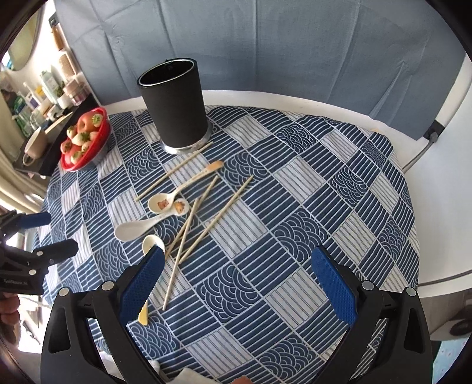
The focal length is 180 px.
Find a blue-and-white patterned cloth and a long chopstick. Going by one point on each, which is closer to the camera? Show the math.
Blue-and-white patterned cloth: pixel (250, 310), depth: about 22.4 cm
Long chopstick: pixel (233, 199), depth: about 29.7 cm
Depths: 22.4 < 29.7
Closer: blue-and-white patterned cloth
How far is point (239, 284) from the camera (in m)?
0.242
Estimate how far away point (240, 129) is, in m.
0.365
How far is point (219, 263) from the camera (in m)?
0.256
